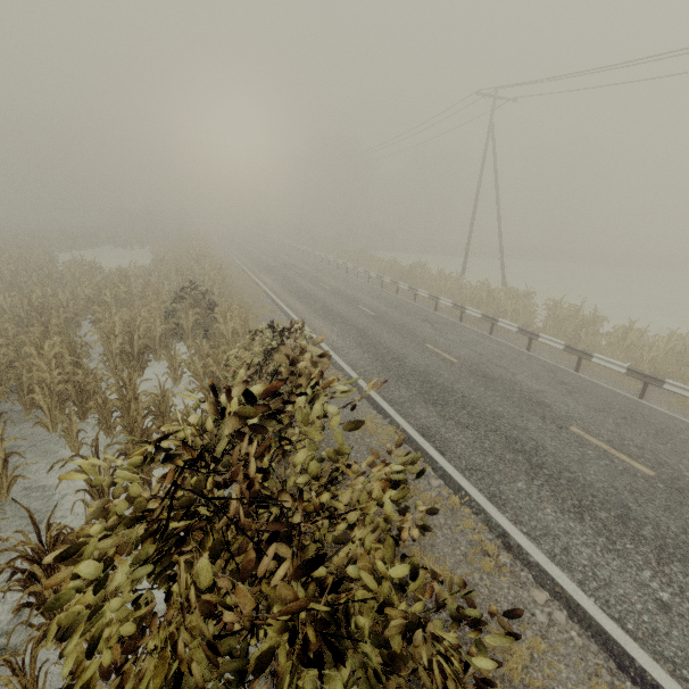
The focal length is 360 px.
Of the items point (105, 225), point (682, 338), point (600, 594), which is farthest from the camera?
point (105, 225)

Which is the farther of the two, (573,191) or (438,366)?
(573,191)

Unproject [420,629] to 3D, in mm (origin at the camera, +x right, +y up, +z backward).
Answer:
(437, -1640, -2120)

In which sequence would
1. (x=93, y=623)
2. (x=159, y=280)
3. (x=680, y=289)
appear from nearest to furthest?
(x=93, y=623) → (x=159, y=280) → (x=680, y=289)

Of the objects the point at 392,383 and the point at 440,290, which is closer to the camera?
the point at 392,383

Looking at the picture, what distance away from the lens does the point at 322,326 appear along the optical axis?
600 inches

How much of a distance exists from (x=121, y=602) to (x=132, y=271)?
20327mm

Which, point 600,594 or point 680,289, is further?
point 680,289

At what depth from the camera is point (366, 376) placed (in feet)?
35.8

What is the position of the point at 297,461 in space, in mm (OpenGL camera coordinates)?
(-362, -892, -2814)

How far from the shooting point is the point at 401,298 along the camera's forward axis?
21317 mm

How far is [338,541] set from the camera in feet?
10.4

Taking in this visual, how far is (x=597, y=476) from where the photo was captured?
7017 millimetres

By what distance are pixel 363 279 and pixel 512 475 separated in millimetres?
22025

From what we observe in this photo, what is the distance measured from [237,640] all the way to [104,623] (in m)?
0.74

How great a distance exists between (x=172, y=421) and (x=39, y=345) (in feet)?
12.9

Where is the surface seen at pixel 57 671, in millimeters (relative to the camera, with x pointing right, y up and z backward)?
(-3337, -3794, -4306)

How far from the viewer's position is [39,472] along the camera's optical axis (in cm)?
722

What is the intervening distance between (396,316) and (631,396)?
9219 millimetres

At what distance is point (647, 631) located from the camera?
14.7 ft

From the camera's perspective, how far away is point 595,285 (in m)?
34.1
